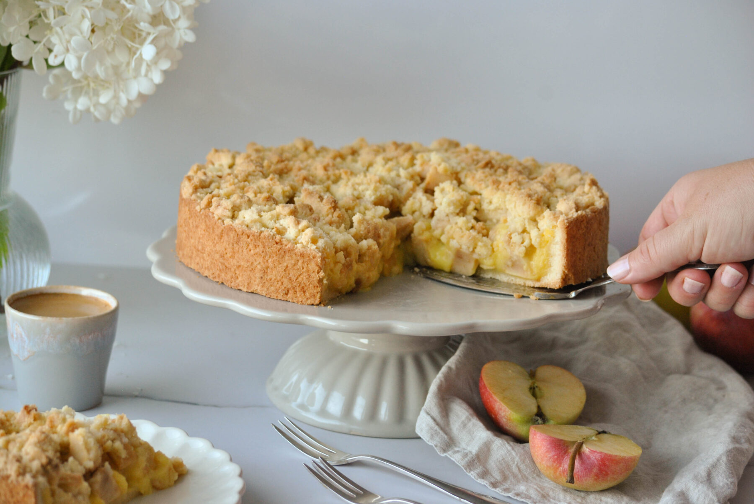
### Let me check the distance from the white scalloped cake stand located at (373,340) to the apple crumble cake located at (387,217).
9.7 centimetres

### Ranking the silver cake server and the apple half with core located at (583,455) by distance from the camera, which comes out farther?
the silver cake server

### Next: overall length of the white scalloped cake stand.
28.6 centimetres

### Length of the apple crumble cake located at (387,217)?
27.4 centimetres

